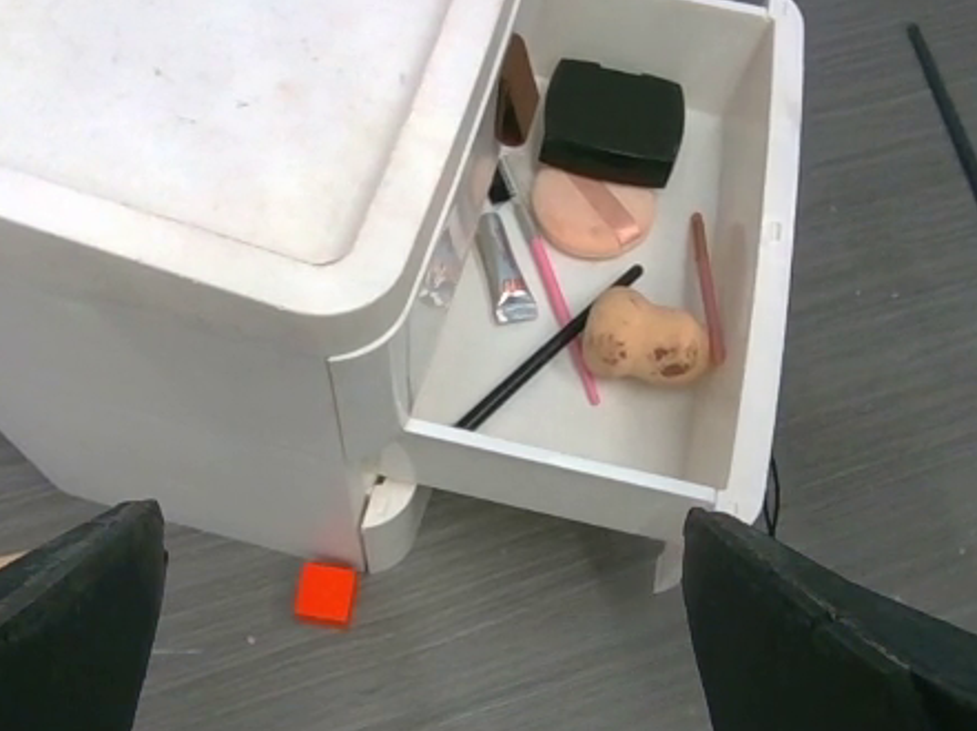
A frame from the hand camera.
Scanning the image column by column from left to right, which do you reach first, the small red cube near (328,581) or the black compact? Return JSON. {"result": "the small red cube"}
To carry something from the small red cube near (328,581) over to the black compact, which direction in the camera image does the arm travel, right or left? Return JSON. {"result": "right"}
